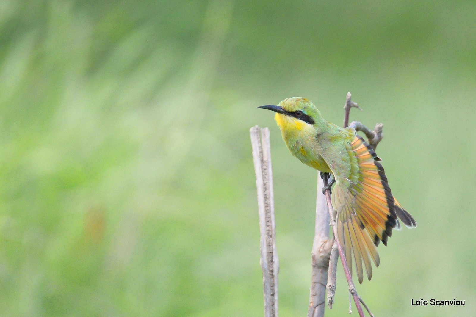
closer: the thin bare branch located at x=333, y=274 or the bird	the thin bare branch
the forked twig located at x=336, y=246 depth (from camera)	24.7 in
